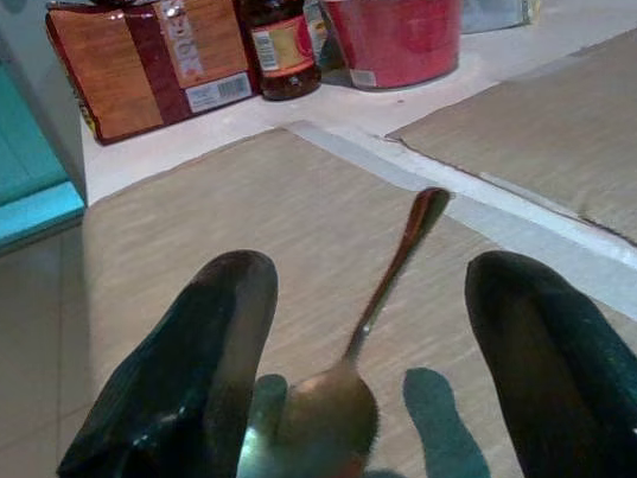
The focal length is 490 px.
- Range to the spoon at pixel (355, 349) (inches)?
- 7.2 inches
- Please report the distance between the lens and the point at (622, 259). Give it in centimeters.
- 18.8 centimeters
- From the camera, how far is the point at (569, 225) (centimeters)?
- 21.1 centimeters
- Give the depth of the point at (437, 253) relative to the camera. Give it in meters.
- 0.217 meters
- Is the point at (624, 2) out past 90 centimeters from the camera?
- no
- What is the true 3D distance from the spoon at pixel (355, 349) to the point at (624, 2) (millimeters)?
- 488 millimeters
